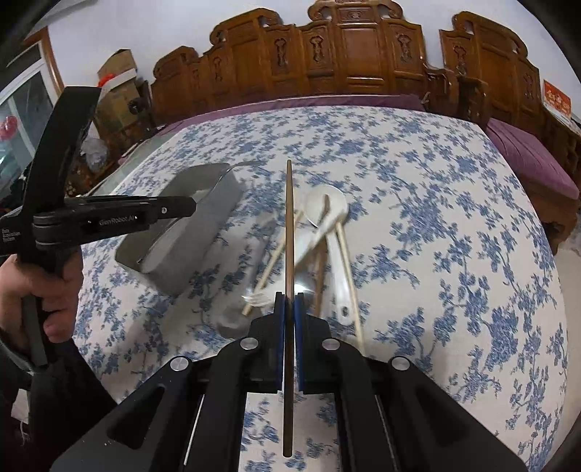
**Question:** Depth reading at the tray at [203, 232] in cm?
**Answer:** 27.5 centimetres

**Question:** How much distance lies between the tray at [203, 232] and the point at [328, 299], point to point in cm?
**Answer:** 17.6 centimetres

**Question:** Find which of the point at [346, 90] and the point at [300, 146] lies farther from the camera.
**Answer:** the point at [346, 90]

